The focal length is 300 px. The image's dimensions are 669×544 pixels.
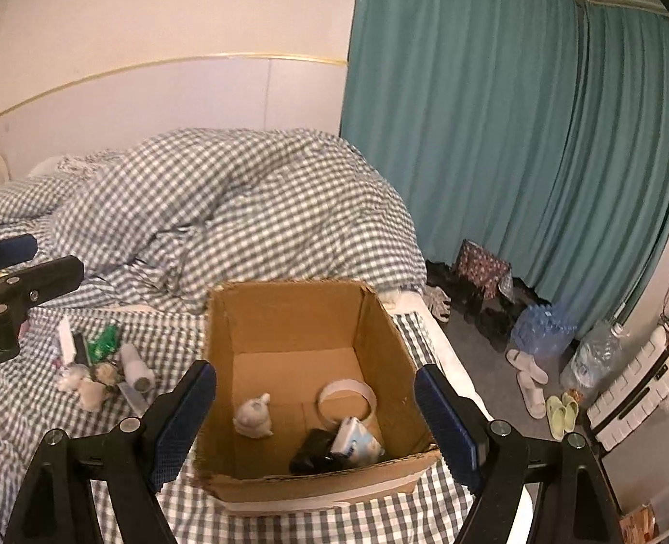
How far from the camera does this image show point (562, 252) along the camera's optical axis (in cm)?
162.2

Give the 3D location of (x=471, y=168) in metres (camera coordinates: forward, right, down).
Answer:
(1.495, 0.779, -0.592)

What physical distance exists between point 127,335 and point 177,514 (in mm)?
351

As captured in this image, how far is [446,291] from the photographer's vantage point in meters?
1.699

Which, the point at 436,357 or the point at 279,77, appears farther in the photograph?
the point at 279,77

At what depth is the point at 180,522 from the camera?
0.222m

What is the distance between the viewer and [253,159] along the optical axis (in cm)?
52.0

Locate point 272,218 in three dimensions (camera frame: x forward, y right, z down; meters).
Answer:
(0.506, -0.107, -0.094)

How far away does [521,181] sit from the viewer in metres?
1.573

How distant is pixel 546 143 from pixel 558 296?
3.440 ft

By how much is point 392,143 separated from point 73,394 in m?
1.504

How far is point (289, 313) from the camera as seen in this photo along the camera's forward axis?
431 mm

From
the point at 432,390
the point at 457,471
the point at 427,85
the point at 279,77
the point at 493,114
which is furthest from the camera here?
the point at 493,114

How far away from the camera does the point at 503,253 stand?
6.075 ft

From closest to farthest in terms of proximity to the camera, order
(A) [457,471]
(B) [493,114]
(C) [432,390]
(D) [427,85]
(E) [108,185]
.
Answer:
1. (A) [457,471]
2. (C) [432,390]
3. (E) [108,185]
4. (D) [427,85]
5. (B) [493,114]

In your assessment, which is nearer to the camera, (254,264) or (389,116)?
(254,264)

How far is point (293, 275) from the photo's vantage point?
529 mm

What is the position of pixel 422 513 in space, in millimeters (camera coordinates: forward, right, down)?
(266, 115, 295)

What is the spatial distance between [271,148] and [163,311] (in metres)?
0.389

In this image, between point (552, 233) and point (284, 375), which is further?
point (552, 233)

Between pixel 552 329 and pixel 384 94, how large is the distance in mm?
1462

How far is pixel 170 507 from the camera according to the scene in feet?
0.767

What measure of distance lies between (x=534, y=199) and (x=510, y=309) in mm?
760
